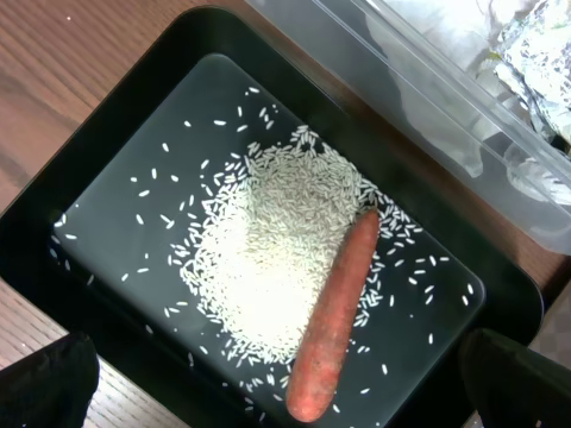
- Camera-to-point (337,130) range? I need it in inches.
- Around 9.5 inches
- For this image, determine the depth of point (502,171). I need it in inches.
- Around 8.5 inches
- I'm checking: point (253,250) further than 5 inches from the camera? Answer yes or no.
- Yes
